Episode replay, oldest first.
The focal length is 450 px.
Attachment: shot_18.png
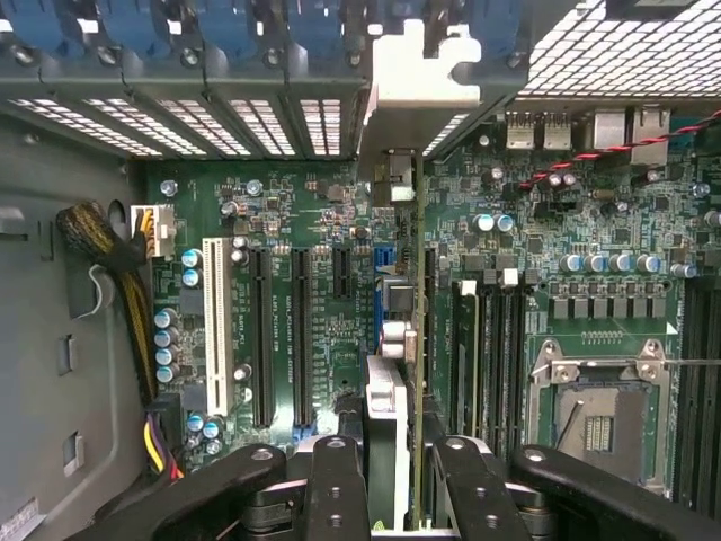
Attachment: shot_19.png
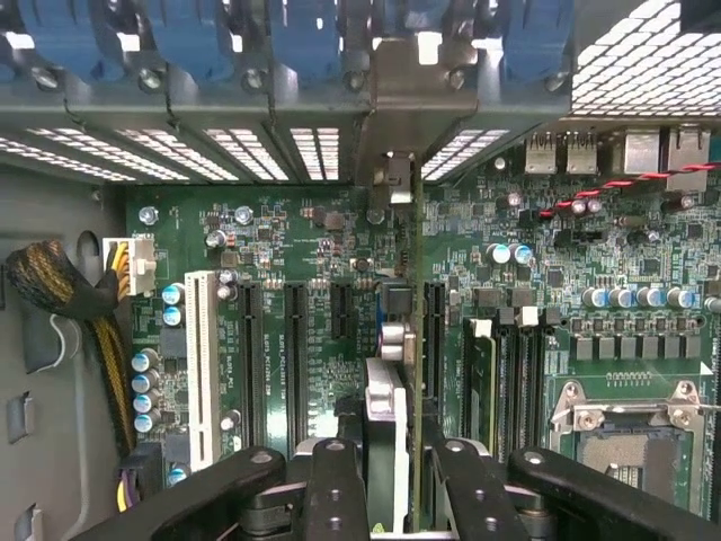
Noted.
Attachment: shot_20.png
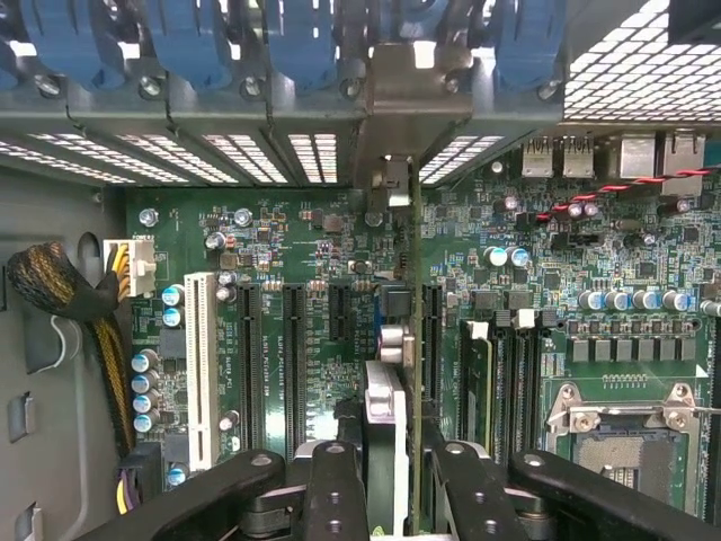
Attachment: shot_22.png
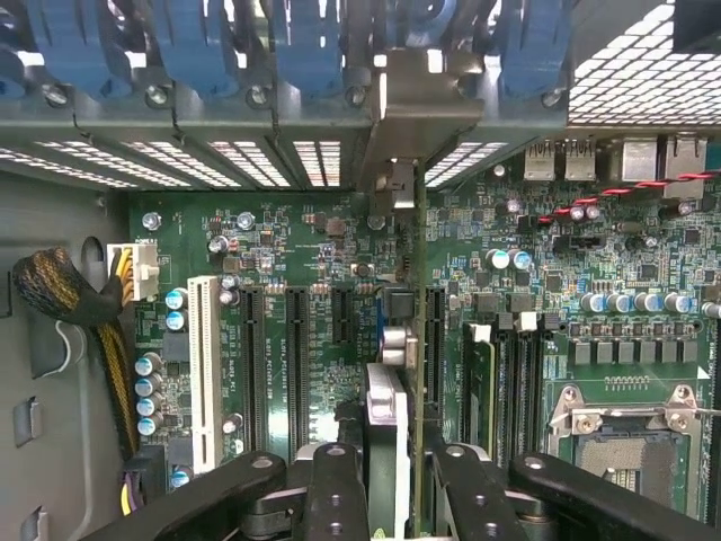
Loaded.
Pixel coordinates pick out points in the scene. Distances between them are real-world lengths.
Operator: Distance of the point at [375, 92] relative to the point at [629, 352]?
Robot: About 18.1 cm.
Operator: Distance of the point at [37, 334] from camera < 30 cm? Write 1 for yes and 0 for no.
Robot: 1
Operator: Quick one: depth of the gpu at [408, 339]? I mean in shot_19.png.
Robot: About 13.6 cm.
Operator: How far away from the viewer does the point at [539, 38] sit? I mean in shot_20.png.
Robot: About 7.8 cm.
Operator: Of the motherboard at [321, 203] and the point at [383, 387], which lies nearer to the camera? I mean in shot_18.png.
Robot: The point at [383, 387].
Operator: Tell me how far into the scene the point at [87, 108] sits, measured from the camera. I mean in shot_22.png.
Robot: About 8.9 cm.
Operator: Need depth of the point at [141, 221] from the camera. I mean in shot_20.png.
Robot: About 19.7 cm.
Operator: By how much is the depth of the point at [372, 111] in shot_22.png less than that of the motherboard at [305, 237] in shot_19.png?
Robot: 10.6 cm.
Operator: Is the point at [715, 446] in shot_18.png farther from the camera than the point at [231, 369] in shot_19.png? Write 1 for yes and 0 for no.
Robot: 1
